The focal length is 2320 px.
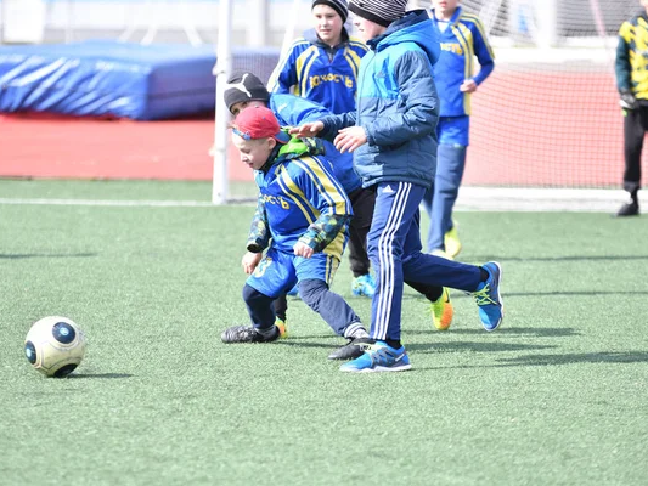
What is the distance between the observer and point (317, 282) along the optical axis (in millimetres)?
11617

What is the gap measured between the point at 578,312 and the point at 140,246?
5.47 metres

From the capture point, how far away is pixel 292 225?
11820 mm

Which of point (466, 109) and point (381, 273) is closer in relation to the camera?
point (381, 273)

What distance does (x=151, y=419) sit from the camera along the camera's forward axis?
30.0ft

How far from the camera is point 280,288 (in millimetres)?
11835

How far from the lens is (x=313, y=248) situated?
11.1 meters

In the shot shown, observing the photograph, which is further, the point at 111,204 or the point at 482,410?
the point at 111,204

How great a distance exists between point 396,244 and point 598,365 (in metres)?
1.17

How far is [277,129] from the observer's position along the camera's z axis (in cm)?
1157

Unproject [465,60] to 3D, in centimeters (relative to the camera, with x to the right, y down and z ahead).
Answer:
(105, -136, 1726)

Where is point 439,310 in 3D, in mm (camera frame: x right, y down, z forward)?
(643, 376, 12950)

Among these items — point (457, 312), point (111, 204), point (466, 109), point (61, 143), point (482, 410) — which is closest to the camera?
point (482, 410)

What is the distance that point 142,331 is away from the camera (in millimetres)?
12666

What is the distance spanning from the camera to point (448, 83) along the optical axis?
17069 millimetres

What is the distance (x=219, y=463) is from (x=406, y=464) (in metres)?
0.65

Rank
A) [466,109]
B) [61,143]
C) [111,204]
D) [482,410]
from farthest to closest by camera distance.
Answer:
[61,143]
[111,204]
[466,109]
[482,410]

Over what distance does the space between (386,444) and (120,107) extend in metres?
29.1

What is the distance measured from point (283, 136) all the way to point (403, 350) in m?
1.36

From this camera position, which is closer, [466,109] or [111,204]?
[466,109]

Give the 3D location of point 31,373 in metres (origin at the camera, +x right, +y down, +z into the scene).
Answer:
(-1.35, 0.60, 10.70)

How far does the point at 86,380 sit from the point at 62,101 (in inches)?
1103

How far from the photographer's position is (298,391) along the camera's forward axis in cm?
1012
